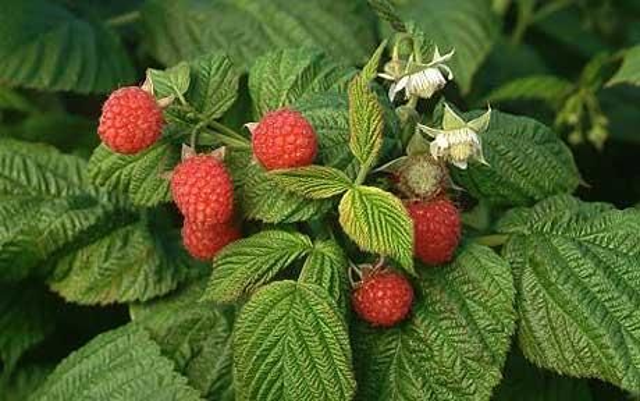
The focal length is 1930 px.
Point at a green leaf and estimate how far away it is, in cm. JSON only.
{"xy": [124, 265], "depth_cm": 69.4}
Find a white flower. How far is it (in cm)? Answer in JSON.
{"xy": [458, 138], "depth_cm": 58.6}
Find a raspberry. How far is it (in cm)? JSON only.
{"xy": [203, 190], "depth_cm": 59.1}
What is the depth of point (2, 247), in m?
0.684
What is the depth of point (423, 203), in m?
0.603
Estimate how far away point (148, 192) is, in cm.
63.6
